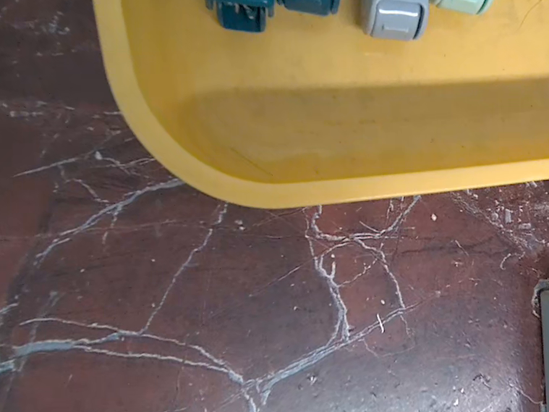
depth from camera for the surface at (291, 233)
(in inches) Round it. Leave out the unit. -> 10
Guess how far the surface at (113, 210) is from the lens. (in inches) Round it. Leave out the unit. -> 9
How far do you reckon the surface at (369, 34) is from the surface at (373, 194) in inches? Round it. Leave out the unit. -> 3
